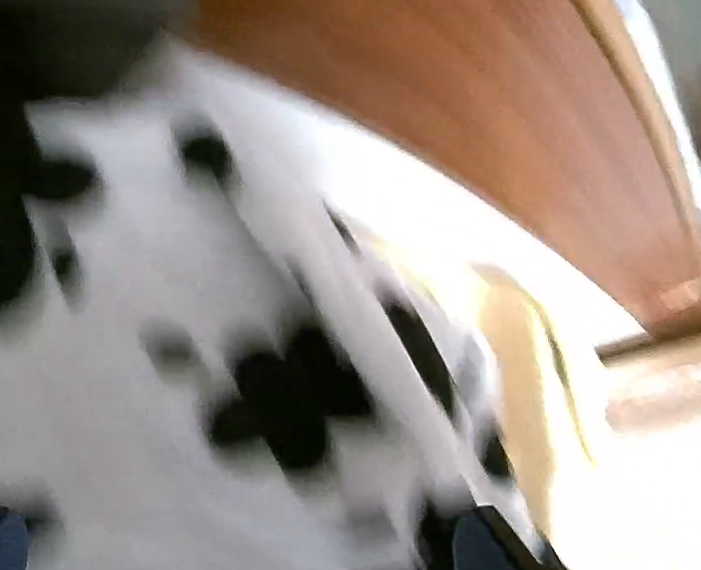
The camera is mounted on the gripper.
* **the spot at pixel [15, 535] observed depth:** 8.2 cm
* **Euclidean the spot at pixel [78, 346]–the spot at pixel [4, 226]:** 5.4 cm
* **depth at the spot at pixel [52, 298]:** 16.2 cm
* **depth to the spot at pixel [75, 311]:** 16.6 cm
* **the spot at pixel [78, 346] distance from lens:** 16.2 cm
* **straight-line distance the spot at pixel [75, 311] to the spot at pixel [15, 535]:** 9.9 cm
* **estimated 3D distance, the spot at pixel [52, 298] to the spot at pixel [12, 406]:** 4.2 cm
